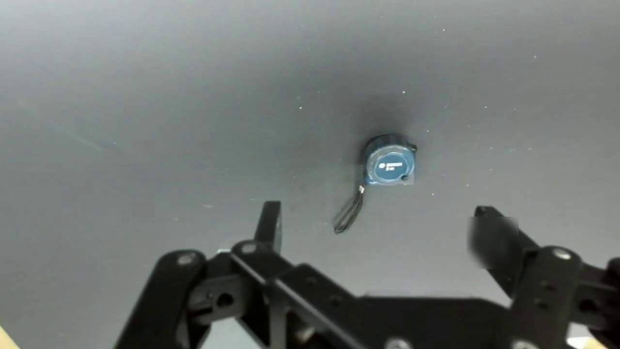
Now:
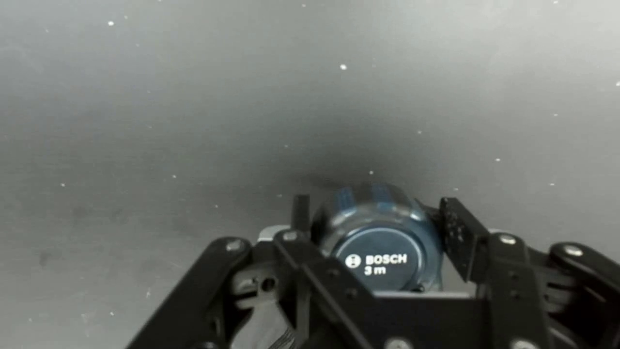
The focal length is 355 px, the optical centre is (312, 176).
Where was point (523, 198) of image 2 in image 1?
[502, 119]
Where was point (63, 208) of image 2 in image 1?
[295, 186]
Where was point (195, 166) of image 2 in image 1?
[348, 152]
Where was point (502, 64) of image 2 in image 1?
[476, 67]
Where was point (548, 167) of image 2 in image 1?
[511, 102]
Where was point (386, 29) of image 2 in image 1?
[419, 70]
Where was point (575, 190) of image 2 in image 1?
[527, 108]
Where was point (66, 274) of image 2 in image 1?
[302, 213]
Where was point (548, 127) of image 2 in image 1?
[506, 86]
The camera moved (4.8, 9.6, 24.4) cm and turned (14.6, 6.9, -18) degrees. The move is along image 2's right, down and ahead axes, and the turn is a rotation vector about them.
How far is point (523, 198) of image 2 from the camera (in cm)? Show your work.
In image 1: (502, 119)
Lens distortion: small
With the camera's turn undone = (502, 119) rotated by (-14.6, -6.9, 18) degrees = (446, 262)
Parallax in x = 446 - 523 = -77 px
Pixels from centre = 446 - 312 = 134 px
Depth = (focal length * move right - pixels from centre * move ahead) / parallax = (355 * 4.8 - 134 * 24.4) / (-77) = (1704 - 3269.6) / (-77) = -1565.6 / (-77) = 20.3 cm
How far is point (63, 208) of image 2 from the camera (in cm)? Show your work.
In image 1: (295, 186)
Lens distortion: small
With the camera's turn undone = (295, 186) rotated by (-14.6, -6.9, 18) degrees = (234, 265)
Parallax in x = 234 - 63 = 171 px
Pixels from centre = 234 - 312 = -78 px
Depth = (focal length * move right - pixels from centre * move ahead) / parallax = (355 * 4.8 - (-78) * 24.4) / 171 = (1704 - (-1903.2)) / 171 = 3607.2 / 171 = 21.1 cm
